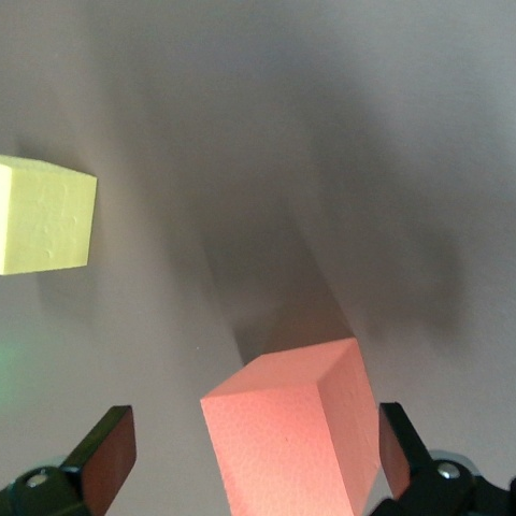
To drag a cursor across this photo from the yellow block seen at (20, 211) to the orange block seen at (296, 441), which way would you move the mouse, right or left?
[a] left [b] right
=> b
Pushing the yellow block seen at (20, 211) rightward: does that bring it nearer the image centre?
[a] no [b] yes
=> b
